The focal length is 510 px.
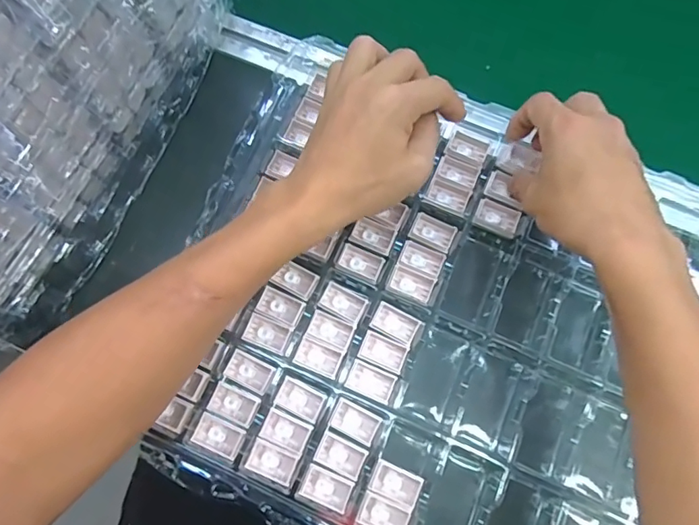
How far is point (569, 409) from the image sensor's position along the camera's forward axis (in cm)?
39.0

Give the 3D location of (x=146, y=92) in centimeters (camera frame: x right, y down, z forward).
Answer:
(-16.2, -13.6, 40.2)

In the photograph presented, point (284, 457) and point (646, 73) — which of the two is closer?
point (284, 457)

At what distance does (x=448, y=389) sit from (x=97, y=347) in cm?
24.8

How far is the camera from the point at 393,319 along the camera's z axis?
0.40 m

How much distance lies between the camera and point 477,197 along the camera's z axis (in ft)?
1.39

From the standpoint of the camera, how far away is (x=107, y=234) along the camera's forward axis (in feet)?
1.31

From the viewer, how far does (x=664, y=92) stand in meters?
0.96

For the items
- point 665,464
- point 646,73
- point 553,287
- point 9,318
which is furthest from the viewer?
point 646,73

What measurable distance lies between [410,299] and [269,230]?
0.14 m

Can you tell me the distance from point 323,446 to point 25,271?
0.795 ft

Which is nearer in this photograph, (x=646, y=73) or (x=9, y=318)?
(x=9, y=318)

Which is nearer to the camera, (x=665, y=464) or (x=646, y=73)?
(x=665, y=464)

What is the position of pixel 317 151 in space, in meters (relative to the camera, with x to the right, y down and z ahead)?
(-0.020, -0.070, 0.324)

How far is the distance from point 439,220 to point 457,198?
28mm

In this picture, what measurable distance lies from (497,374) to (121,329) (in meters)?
0.27

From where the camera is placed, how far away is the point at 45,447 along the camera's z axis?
241mm

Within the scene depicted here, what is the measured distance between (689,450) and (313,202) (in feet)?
0.75

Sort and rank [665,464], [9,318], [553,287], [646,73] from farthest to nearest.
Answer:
[646,73] > [553,287] > [9,318] > [665,464]

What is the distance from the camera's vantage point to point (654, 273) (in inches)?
11.39

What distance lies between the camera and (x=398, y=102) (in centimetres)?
30.9

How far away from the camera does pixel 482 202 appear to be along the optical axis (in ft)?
1.37

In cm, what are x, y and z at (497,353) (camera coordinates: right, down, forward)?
(11.2, 6.9, 40.0)
